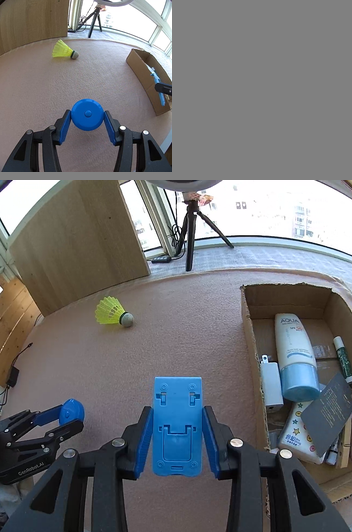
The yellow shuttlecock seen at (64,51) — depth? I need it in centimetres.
23 cm
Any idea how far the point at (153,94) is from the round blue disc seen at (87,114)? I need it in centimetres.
23 cm
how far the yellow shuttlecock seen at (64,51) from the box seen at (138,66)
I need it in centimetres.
25 cm
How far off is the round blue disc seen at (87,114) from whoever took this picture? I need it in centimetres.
11 cm
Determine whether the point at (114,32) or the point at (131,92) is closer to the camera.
The point at (131,92)
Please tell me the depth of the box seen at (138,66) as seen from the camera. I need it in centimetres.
24 cm
